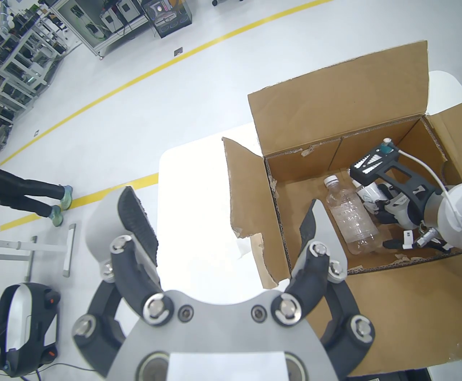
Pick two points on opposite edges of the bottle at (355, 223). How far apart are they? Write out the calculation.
Physical span ≈ 19.0 cm
Opposite edges: (332, 175), (369, 252)
Span in pixels = sqrt((369 - 332)^2 + (252 - 175)^2) = 85 px
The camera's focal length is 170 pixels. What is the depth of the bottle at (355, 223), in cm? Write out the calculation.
Distance = focal length * physical span / span in pixels = 170 * 19.0 / 85 = 38.0 cm
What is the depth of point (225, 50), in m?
1.72
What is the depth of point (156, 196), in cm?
139.1
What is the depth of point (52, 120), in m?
2.54
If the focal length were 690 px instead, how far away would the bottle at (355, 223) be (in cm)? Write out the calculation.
Distance = focal length * physical span / span in pixels = 690 * 19.0 / 85 = 154.2 cm
